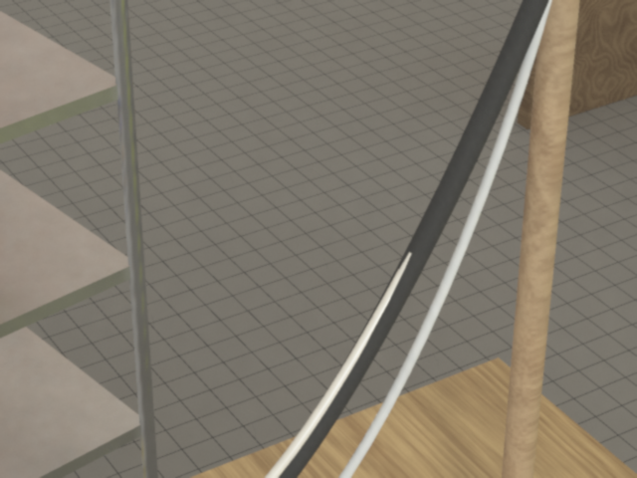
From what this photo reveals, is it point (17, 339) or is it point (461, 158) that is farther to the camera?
point (17, 339)

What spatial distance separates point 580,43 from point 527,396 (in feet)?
7.896

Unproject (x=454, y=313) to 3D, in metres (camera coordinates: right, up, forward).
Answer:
(0.225, -0.123, 2.694)

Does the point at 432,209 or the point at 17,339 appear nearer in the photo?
the point at 432,209

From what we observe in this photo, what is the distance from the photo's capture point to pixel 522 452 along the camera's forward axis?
2.905ft

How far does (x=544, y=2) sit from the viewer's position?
0.735 meters

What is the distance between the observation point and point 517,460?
889 millimetres

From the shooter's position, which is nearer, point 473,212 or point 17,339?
point 473,212

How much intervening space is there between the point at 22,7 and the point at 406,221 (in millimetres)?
1244

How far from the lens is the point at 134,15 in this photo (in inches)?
144.89

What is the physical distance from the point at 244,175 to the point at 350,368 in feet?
7.652

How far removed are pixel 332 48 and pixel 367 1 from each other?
0.261m

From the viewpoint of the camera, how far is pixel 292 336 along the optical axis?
2638mm

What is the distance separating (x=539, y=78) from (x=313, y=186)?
2.275 meters

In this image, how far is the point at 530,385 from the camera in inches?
33.91

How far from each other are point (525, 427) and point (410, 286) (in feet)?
0.531

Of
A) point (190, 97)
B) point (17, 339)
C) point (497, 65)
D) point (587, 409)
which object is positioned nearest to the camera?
point (497, 65)

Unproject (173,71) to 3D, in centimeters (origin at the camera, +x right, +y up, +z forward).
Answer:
(-30.6, 35.5, 344.4)

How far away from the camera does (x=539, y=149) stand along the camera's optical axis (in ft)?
2.580

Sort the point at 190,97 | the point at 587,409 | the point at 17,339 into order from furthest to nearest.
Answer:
the point at 190,97 > the point at 587,409 > the point at 17,339

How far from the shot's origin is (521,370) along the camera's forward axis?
2.813 feet

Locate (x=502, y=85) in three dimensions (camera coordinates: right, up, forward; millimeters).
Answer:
(84, 70, 741)

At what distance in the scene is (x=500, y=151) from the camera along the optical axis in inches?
30.11
